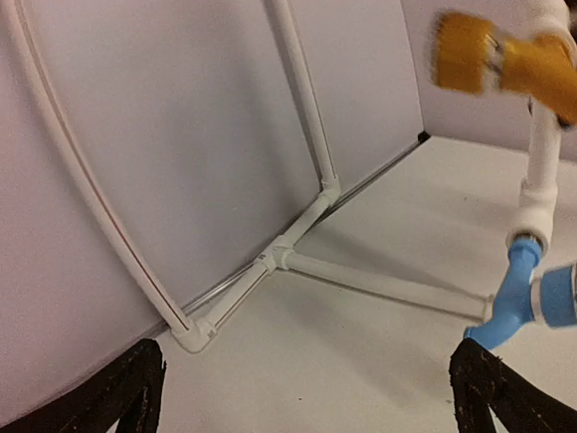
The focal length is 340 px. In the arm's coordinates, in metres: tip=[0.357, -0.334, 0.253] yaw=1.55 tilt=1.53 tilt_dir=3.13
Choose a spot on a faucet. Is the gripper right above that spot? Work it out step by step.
Faucet: at (542, 300)
Spot straight below the gripper: below the picture
Offset right in the picture ≈ 0.119 m
Offset up in the picture ≈ 0.051 m
Picture right, in the arm's axes = (cos(yaw), sin(yaw)) = (cos(1.55), sin(1.55)) = (0.021, 1.000)
Picture up, in the arm's axes = (-sin(yaw), cos(yaw)) = (-1.000, 0.021)
Move = offset right × picture right + offset up × picture up = 0.119 × (0.021, 1.000) + 0.051 × (-1.000, 0.021) = (-0.049, 0.120) m
Target = tip + move = (0.357, -0.334) + (-0.049, 0.120) = (0.308, -0.214) m
Length of the move = √((-0.049)² + 0.120²) = 0.130 m
Lined up (within 0.02 m)? 0.130 ≥ 0.02, so no
